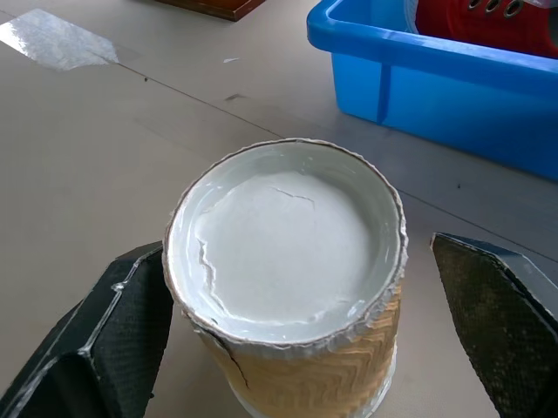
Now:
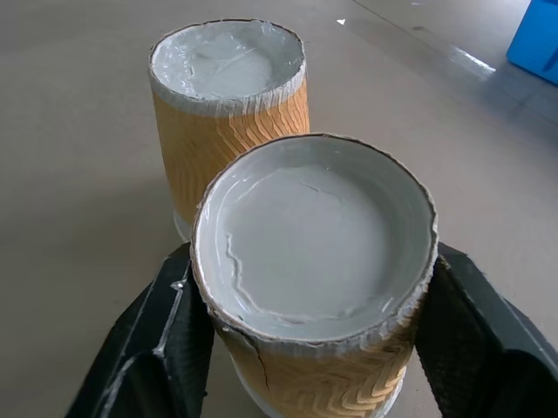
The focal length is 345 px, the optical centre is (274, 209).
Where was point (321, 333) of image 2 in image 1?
moved
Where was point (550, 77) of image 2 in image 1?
[393, 122]
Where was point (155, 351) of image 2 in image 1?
on the gripper
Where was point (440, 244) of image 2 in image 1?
on the gripper
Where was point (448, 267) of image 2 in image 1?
on the gripper
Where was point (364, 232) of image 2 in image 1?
moved
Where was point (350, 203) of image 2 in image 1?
moved
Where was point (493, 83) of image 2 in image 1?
hidden
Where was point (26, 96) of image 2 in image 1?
out of view
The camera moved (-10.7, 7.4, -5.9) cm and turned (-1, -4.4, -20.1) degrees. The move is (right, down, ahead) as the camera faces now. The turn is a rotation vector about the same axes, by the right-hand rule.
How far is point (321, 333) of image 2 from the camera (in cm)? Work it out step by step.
Match in image 1: it moved, so can't triangulate
Depth: about 6.6 cm
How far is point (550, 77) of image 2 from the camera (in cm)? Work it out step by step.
Match in image 1: (393, 122)
Lens distortion: small
With the camera's turn undone = (393, 122) rotated by (1, 4.4, 20.1) degrees = (448, 165)
Disparity in x = 448 - 550 = -102 px
Pixels from centre = 448 - 274 = 174 px
Depth = (focal length * move right - pixels from centre * move ahead) / disparity = (345 * (-10.7) - 174 * (-5.9)) / (-102) = (-3691.5 - (-1026.6)) / (-102) = -2664.9 / (-102) = 26.1 cm
